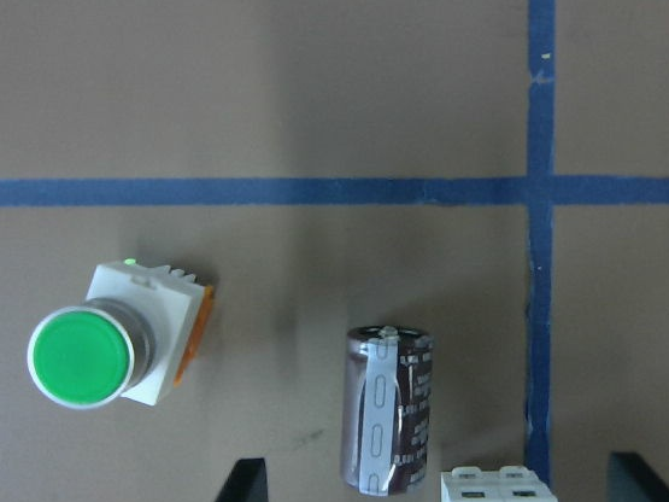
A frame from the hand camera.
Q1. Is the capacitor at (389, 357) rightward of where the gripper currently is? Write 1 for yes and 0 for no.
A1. 0

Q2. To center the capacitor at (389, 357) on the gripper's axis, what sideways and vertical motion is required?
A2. In the gripper's own frame, pointing the fingers straight at the capacitor at (389, 357) calls for a shift of 1.2 centimetres left and 2.7 centimetres up.

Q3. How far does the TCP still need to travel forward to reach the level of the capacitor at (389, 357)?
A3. The capacitor at (389, 357) lies ahead of the gripper tips, along the gripper axis, by 2.1 centimetres.

